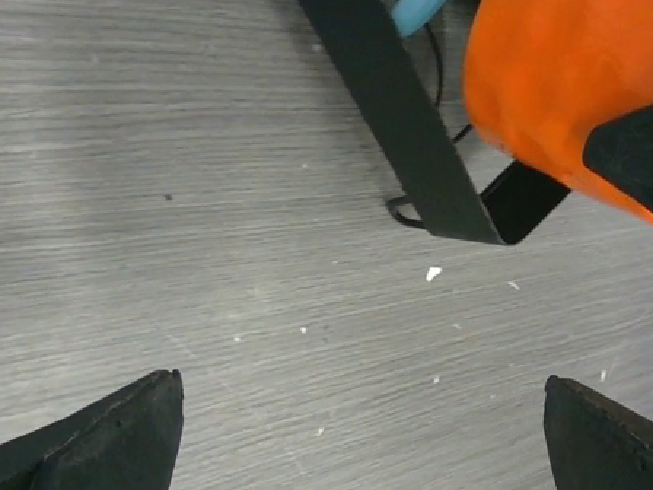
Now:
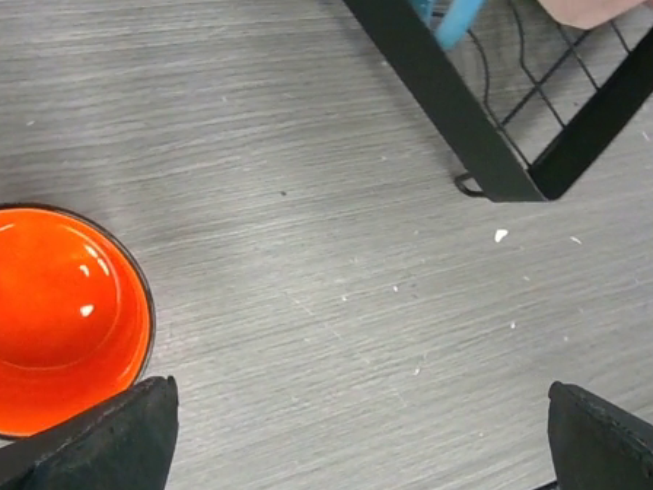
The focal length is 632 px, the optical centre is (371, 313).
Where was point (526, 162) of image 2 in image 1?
[477, 191]
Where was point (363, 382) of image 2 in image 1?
[253, 444]
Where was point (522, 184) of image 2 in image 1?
[477, 221]
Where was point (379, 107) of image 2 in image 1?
[305, 101]
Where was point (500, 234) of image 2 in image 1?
[433, 272]
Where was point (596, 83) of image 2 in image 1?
hidden
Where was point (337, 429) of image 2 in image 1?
out of view
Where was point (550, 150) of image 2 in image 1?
[501, 182]
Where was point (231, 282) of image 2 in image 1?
[83, 309]
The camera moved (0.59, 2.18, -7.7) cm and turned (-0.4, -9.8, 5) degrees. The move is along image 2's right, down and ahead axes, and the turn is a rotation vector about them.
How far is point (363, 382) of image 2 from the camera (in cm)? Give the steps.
Same point in image 1: (253, 444)
Lens distortion: small
With the camera's turn undone = (253, 444) rotated by (0.4, 9.8, -5) degrees = (374, 442)
Parallax in y = 442 - 382 = 60 px
Pixels from centre = 442 - 313 = 129 px
Depth = (focal length × move down - pixels from centre × move ahead) / parallax = (632 × 2.18 - 129 × (-7.7)) / 60 = (1377.76 - (-993.3)) / 60 = 2371.06 / 60 = 39.5 cm
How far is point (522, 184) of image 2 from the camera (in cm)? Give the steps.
Same point in image 1: (477, 221)
Lens distortion: small
With the camera's turn undone = (477, 221) rotated by (0.4, 9.8, -5) degrees = (583, 198)
Parallax in x = 583 - 522 = 61 px
Pixels from centre = 583 - 371 = 212 px
Depth = (focal length × move right - pixels from centre × move ahead) / parallax = (632 × 0.59 - 212 × (-7.7)) / 61 = (372.88 - (-1632.4)) / 61 = 2005.28 / 61 = 32.9 cm
